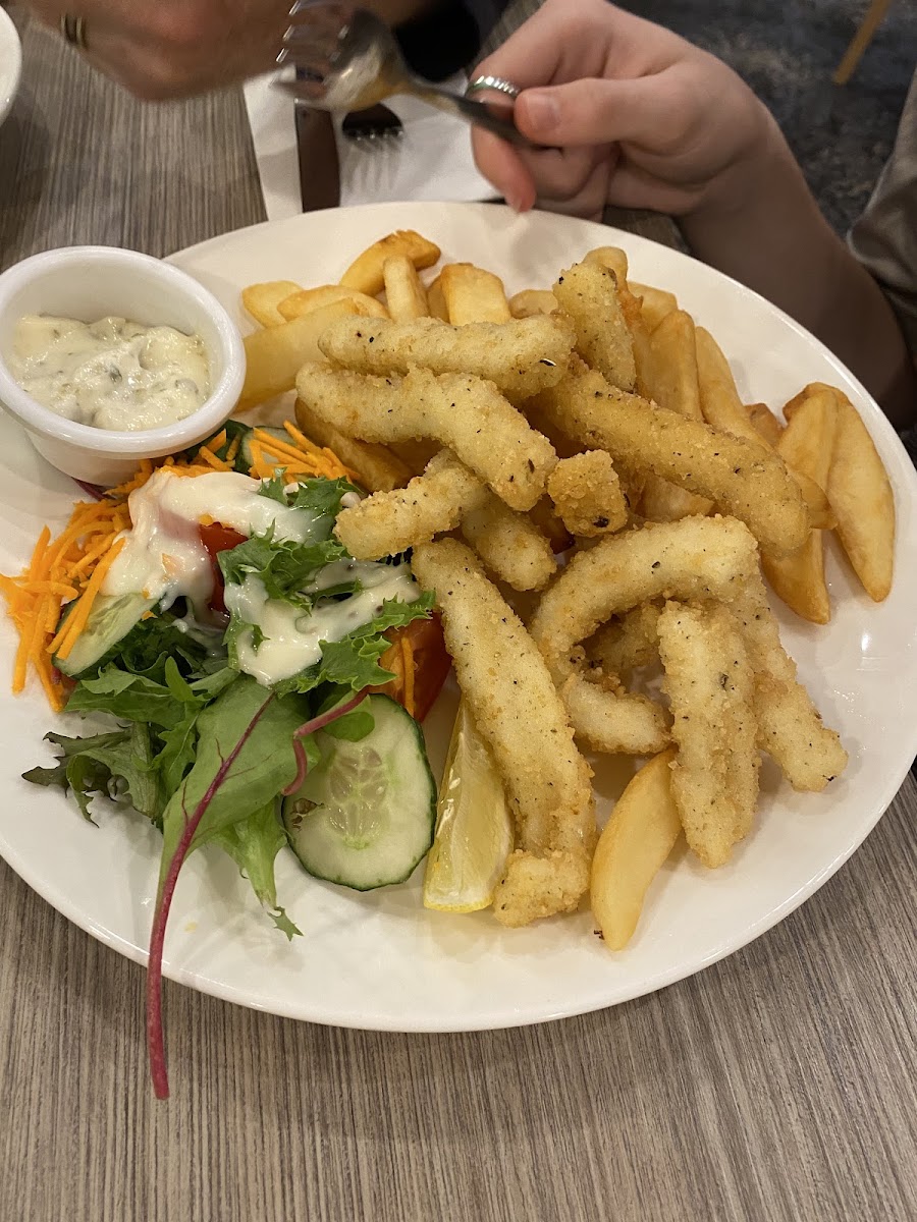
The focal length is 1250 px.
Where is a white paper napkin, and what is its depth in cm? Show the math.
Position in the image: (367, 164)
Opposite edges: (255, 147), (489, 183)
Size in the image = sqrt((489 - 255)**2 + (183 - 147)**2) = 237 px
Actual size ~ 9.7 cm
Depth = focal length * actual size / size in the image = 1250 * 9.7 / 237 = 51.2 cm
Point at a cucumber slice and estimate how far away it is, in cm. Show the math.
Position in the image: (367, 802)
Opposite edges: (335, 881), (403, 710)
Size in the image = sqrt((403 - 335)**2 + (881 - 710)**2) = 184 px
Actual size ~ 5.2 cm
Depth = focal length * actual size / size in the image = 1250 * 5.2 / 184 = 35.3 cm
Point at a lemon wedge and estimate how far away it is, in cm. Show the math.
Position in the image: (467, 825)
Opposite edges: (463, 701), (463, 910)
Size in the image = 910 - 701 = 209 px
Actual size ~ 6.0 cm
Depth = focal length * actual size / size in the image = 1250 * 6.0 / 209 = 35.9 cm
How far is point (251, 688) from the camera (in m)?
0.364
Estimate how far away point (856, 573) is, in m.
0.409
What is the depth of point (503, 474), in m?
0.353
